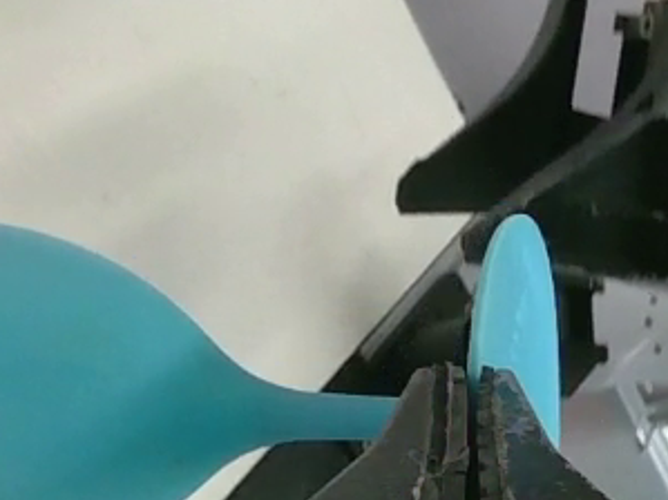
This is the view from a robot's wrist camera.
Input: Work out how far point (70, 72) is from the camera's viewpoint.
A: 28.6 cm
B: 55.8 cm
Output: B
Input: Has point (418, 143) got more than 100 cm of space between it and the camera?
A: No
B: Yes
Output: A
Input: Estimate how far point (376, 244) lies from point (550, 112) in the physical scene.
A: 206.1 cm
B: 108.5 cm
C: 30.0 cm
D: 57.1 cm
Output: C
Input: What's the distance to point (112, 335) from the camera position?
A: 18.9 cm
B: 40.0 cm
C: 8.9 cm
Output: A
